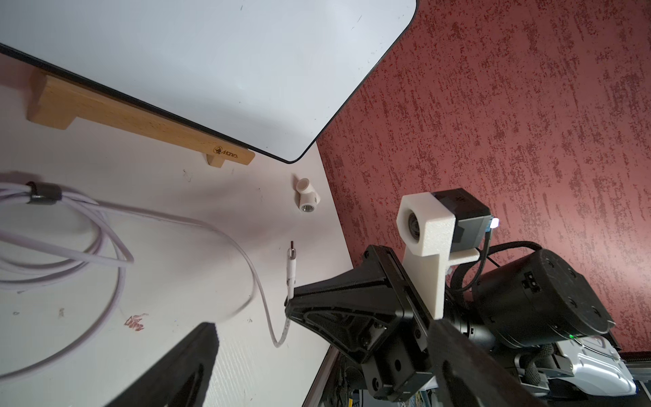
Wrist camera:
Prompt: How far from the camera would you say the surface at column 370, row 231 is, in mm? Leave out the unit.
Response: 767

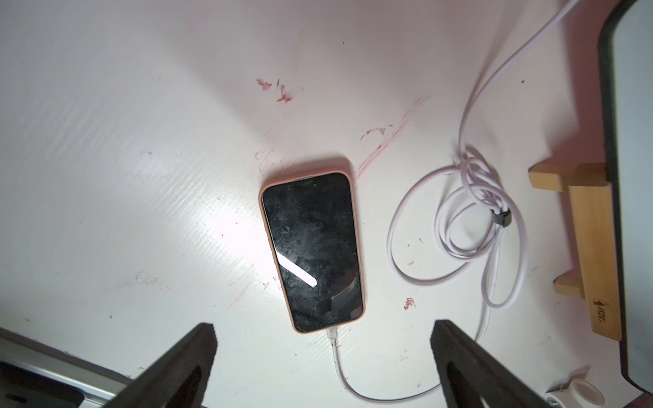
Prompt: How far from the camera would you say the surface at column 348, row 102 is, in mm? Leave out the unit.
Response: 172

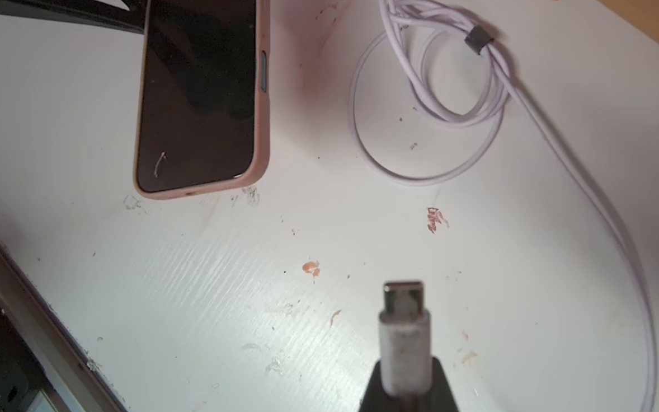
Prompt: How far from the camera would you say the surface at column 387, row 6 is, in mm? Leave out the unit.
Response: 274

